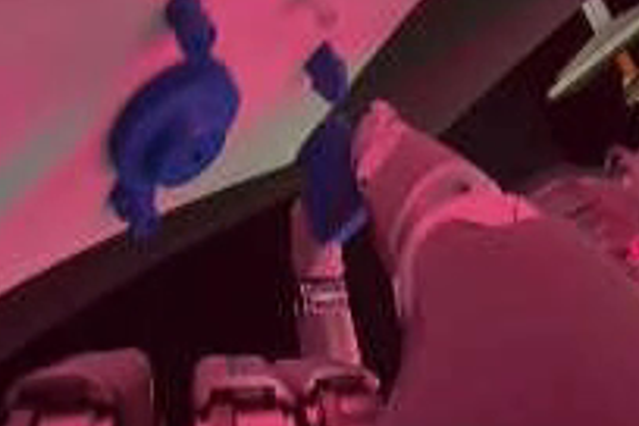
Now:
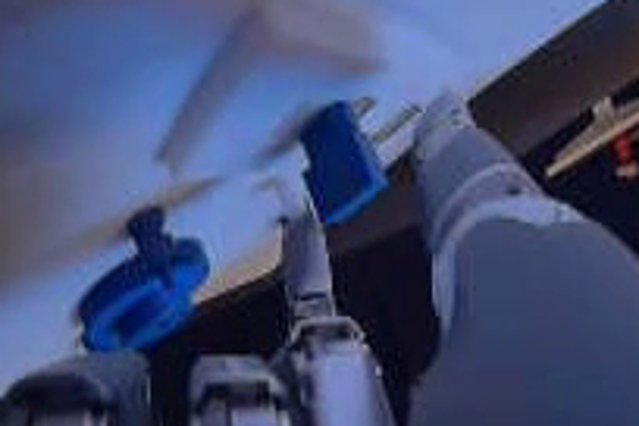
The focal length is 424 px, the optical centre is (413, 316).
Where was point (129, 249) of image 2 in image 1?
[165, 50]
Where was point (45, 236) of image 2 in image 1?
out of view
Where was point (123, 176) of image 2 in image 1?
out of view
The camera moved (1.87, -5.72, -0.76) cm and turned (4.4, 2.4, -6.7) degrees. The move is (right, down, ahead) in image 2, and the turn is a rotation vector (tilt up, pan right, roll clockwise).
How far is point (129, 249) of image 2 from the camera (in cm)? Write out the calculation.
In image 1: (165, 50)
Lens distortion: too large to triangulate
Depth by eye ≈ 13.9 cm
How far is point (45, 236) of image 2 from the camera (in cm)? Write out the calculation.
In image 1: out of view, so can't triangulate
Depth by eye ≈ 9.3 cm
